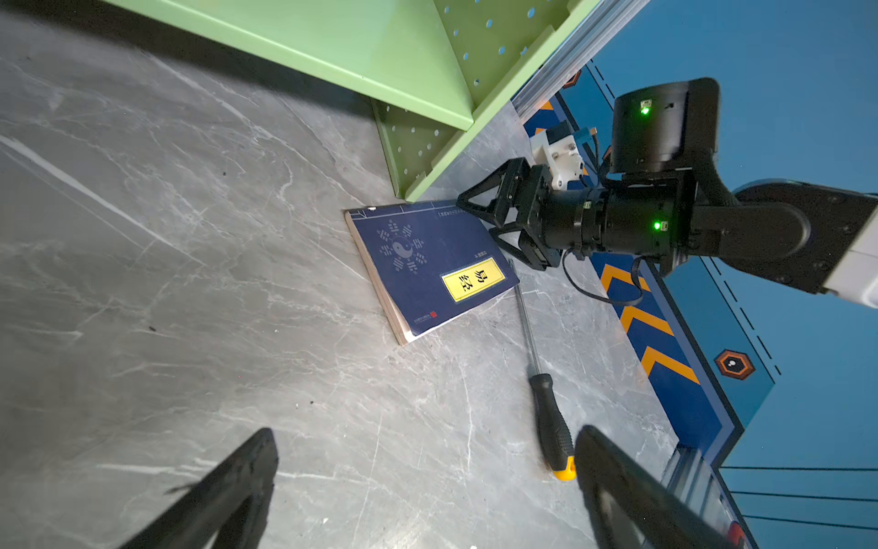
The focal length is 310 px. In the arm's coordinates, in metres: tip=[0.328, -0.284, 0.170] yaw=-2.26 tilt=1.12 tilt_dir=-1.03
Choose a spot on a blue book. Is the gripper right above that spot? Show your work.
Blue book: pixel (437, 266)
Spot straight below the gripper: (290, 460)
Gap right in the image ≈ 0.112 m
Gap up in the image ≈ 0.172 m
Image right, in the arm's axes = (cos(yaw), sin(yaw)) = (cos(-2.26), sin(-2.26)) = (-0.636, -0.772)
Image up, in the arm's axes = (-sin(yaw), cos(yaw)) = (0.772, -0.636)
Move = gap right · image right + gap up · image up = 0.112 · (-0.636, -0.772) + 0.172 · (0.772, -0.636) = (0.062, -0.196) m
Goal = tip + move = (0.328, -0.284) + (0.062, -0.196) = (0.390, -0.480) m
Length of the move = √(0.062² + (-0.196)²) = 0.206 m
Lined up (within 0.02 m)? 0.206 ≥ 0.02, so no
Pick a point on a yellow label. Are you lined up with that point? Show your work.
Yellow label: pixel (477, 277)
Spot straight below the gripper: (290, 460)
Gap right in the image ≈ 0.169 m
Gap up in the image ≈ 0.177 m
Image right, in the arm's axes = (cos(yaw), sin(yaw)) = (cos(-2.26), sin(-2.26)) = (-0.636, -0.772)
Image up, in the arm's axes = (-sin(yaw), cos(yaw)) = (0.772, -0.636)
Move = gap right · image right + gap up · image up = 0.169 · (-0.636, -0.772) + 0.177 · (0.772, -0.636) = (0.029, -0.243) m
Goal = tip + move = (0.328, -0.284) + (0.029, -0.243) = (0.357, -0.527) m
Length of the move = √(0.029² + (-0.243)²) = 0.245 m
Lined up (within 0.02 m)? 0.245 ≥ 0.02, so no
